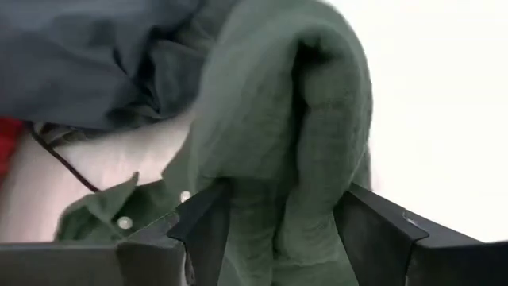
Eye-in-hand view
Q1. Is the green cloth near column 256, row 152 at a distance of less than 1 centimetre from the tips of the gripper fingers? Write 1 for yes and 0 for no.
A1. 0

